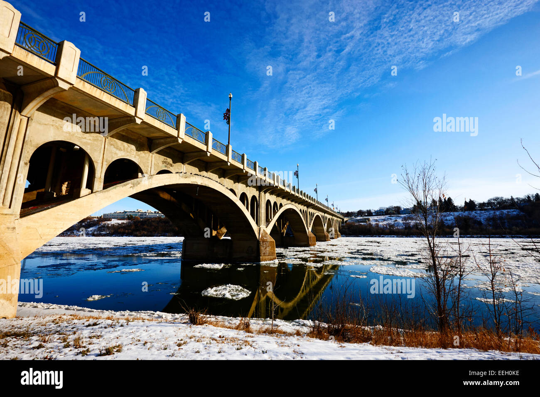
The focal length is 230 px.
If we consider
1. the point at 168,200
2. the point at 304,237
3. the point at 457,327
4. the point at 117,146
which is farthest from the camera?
the point at 304,237

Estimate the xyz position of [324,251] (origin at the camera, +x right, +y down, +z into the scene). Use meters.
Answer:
(8.86, 8.52, 37.72)

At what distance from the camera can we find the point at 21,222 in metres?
7.21

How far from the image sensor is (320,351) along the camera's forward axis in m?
4.84

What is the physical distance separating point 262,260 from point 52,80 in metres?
22.2

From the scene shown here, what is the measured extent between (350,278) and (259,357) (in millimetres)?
14797

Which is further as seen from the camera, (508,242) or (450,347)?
(508,242)

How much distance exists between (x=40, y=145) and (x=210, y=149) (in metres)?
8.93

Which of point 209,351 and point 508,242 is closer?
point 209,351

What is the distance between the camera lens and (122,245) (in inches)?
1880

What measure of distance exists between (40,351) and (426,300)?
14830mm

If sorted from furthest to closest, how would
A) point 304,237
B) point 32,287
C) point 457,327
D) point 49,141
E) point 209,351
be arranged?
point 304,237, point 32,287, point 49,141, point 457,327, point 209,351

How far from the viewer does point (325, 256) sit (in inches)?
1208

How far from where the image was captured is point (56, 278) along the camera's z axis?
1692 centimetres

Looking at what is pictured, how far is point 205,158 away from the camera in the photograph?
17.2m

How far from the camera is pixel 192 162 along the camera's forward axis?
55.9 feet

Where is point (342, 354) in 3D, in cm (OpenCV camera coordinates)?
(145, 314, 469)

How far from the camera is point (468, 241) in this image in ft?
174

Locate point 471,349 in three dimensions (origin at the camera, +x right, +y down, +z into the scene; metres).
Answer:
(4.54, 3.41, 5.25)

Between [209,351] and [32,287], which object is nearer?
[209,351]

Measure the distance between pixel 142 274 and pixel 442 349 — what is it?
20248mm

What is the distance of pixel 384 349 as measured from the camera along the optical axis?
17.0 feet

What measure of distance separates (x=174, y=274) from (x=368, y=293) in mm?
15071
